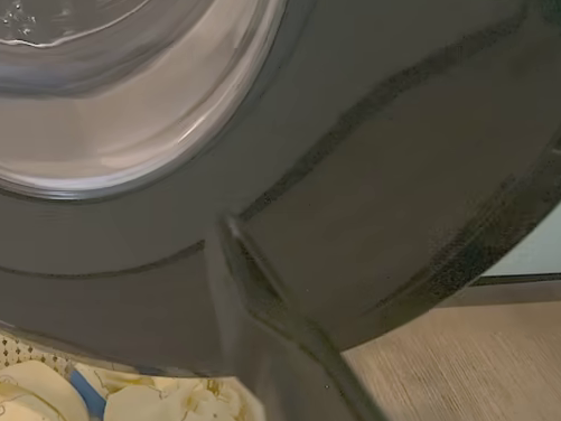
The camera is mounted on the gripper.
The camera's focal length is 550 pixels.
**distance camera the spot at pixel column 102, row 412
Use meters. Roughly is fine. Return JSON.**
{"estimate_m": 0.53}

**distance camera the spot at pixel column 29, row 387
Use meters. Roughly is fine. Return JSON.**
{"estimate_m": 0.48}

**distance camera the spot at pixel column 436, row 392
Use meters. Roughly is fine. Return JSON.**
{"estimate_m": 0.70}

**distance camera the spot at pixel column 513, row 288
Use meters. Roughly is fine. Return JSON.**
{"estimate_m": 0.87}

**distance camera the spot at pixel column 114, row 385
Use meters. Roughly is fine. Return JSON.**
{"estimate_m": 0.54}

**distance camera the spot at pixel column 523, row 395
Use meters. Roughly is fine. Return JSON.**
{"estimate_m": 0.73}

